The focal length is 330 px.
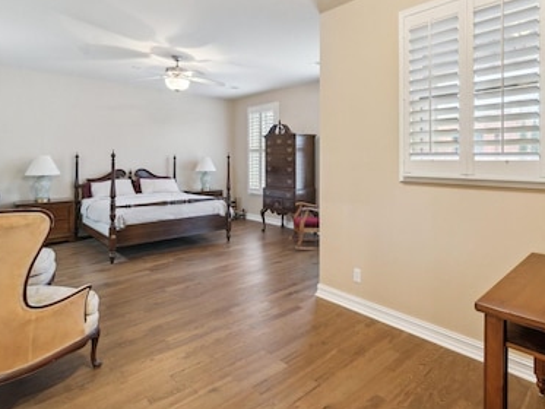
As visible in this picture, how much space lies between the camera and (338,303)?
301 cm

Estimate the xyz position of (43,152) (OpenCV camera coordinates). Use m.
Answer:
(-3.51, -0.91, 6.17)

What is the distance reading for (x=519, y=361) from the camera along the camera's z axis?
1.87 metres

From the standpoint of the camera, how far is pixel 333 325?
2.68m

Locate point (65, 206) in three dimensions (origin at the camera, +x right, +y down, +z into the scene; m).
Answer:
(-3.04, -0.04, 5.97)

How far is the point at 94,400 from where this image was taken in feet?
7.00

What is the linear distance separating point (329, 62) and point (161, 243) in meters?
3.96

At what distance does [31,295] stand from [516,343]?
2.46 m

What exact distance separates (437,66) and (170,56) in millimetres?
3769

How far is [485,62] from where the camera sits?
5.74 feet

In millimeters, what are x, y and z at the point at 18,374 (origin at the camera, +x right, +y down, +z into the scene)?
(-1188, 805, 2055)

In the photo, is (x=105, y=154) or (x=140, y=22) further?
(x=105, y=154)

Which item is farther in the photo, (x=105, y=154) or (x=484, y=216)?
(x=105, y=154)

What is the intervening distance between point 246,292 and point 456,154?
233 cm

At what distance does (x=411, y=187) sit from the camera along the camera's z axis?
2338 mm

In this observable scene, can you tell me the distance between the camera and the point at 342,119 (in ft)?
9.25

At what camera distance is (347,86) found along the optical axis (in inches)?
108

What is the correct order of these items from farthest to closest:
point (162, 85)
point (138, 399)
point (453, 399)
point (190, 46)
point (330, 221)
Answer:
point (162, 85), point (190, 46), point (330, 221), point (138, 399), point (453, 399)

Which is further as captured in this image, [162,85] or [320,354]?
[162,85]

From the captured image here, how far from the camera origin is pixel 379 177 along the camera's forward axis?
257cm

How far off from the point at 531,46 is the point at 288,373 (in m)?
2.39

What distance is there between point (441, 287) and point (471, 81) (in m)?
1.41

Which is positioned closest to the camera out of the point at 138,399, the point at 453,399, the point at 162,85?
the point at 453,399
